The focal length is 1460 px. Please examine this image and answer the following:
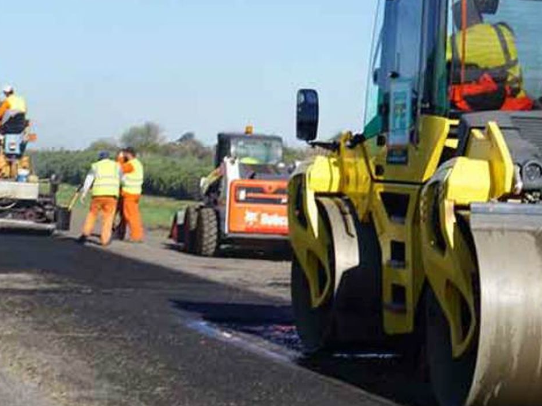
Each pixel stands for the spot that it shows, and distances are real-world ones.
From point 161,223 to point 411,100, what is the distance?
2536 centimetres

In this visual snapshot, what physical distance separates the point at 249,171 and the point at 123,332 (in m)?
12.0

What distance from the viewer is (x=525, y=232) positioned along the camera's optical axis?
7.38 meters

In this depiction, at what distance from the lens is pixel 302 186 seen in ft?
34.6

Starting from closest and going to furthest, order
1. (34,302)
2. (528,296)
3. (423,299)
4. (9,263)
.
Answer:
(528,296) < (423,299) < (34,302) < (9,263)

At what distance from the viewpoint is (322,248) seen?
402 inches

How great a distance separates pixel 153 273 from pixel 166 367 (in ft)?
26.5

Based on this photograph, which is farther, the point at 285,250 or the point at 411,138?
the point at 285,250

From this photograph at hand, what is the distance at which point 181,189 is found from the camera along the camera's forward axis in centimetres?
5497

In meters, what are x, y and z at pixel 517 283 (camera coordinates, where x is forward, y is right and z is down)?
(7.16, 1.21, 0.39)

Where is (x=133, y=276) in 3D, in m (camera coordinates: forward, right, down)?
(16.98, -1.59, 0.85)

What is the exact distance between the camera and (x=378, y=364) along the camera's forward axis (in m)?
10.1

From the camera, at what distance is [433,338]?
8.12 m

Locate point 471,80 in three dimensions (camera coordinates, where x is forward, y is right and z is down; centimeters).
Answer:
(896, 123, -75)

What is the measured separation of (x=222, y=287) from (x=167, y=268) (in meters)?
2.78

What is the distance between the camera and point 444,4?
29.6 ft

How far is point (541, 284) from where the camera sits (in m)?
7.19

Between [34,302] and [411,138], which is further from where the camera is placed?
[34,302]

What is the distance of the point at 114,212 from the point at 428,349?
15.7m

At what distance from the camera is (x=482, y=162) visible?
7746 mm

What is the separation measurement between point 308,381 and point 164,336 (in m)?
2.38

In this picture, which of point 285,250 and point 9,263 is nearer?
point 9,263

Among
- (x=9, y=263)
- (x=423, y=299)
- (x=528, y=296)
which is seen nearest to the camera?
(x=528, y=296)
